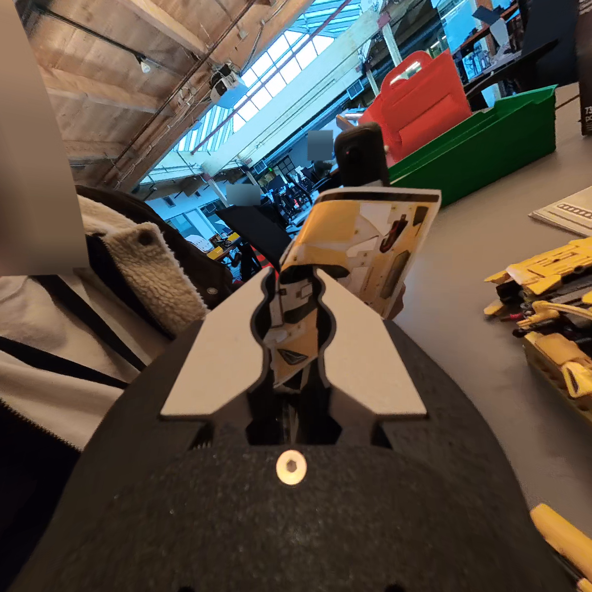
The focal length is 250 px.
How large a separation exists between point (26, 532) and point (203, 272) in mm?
278

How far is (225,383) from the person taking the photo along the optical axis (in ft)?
0.232

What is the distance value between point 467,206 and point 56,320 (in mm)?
625

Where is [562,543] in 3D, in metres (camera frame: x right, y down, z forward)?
(0.131, 0.122, 0.123)

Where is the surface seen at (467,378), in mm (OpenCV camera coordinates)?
(152, 73, 219)

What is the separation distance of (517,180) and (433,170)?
0.454 ft

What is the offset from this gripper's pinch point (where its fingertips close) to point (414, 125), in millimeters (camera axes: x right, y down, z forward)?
(434, -608, 753)

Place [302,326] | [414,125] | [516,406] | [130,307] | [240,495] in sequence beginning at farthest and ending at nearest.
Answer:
[414,125], [130,307], [516,406], [302,326], [240,495]

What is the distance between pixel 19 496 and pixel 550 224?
0.548 metres

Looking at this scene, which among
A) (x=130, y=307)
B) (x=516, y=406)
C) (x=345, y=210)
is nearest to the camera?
(x=345, y=210)

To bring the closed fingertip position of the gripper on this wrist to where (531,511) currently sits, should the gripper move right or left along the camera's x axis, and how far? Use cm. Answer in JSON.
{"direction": "right", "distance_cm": 13.0}

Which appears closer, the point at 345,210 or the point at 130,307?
the point at 345,210

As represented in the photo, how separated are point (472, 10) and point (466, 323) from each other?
19.928ft

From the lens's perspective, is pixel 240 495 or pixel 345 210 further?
pixel 345 210

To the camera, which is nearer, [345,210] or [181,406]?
[181,406]

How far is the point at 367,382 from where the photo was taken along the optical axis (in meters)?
0.071

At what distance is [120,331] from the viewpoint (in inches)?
10.09

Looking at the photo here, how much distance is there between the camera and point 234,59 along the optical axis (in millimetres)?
4179

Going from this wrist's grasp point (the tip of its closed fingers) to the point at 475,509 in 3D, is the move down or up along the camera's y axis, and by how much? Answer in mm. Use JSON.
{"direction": "down", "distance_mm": 53}

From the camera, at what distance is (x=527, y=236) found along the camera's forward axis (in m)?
0.316

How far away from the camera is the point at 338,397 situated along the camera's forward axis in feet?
0.225

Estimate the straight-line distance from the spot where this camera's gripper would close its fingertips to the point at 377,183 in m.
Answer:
0.158

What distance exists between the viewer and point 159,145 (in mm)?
4819

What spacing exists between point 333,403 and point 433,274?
13.99 inches

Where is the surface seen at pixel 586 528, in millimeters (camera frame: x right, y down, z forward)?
(148, 118, 126)

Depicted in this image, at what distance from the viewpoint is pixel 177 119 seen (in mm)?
4438

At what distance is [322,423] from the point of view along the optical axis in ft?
0.778
